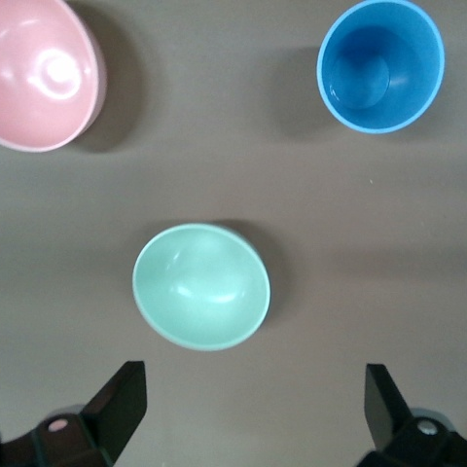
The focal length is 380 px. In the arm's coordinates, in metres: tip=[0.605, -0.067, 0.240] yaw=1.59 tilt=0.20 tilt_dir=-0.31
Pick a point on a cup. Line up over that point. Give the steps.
Cup: pixel (381, 57)
Spot straight below the gripper: (285, 223)
Offset right in the image: about 0.086 m
Offset up in the image: about 0.155 m
Image right, in the arm's axes = (cos(yaw), sin(yaw)) = (cos(1.59), sin(1.59)) = (-0.019, 1.000)
Image up, in the arm's axes = (-sin(yaw), cos(yaw)) = (-1.000, -0.019)
Move = offset right * image right + offset up * image up = 0.086 * (-0.019, 1.000) + 0.155 * (-1.000, -0.019) = (-0.157, 0.083) m
Goal = tip + move = (0.605, -0.067) + (-0.157, 0.083) = (0.448, 0.016) m
Length of the move = sqrt((-0.157)^2 + 0.083^2) = 0.178 m
Lined up before the move (within 0.02 m)? 0.178 >= 0.02, so no
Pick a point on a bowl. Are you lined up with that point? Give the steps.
Bowl: pixel (38, 77)
Spot straight below the gripper: (285, 223)
Offset right in the image: about -0.231 m
Offset up in the image: about 0.145 m
Image right, in the arm's axes = (cos(yaw), sin(yaw)) = (cos(1.59), sin(1.59)) = (-0.019, 1.000)
Image up, in the arm's axes = (-sin(yaw), cos(yaw)) = (-1.000, -0.019)
Move = offset right * image right + offset up * image up = -0.231 * (-0.019, 1.000) + 0.145 * (-1.000, -0.019) = (-0.141, -0.234) m
Goal = tip + move = (0.605, -0.067) + (-0.141, -0.234) = (0.464, -0.301) m
Length of the move = sqrt((-0.141)^2 + (-0.234)^2) = 0.273 m
Lined up (within 0.02 m)? 0.273 >= 0.02, so no
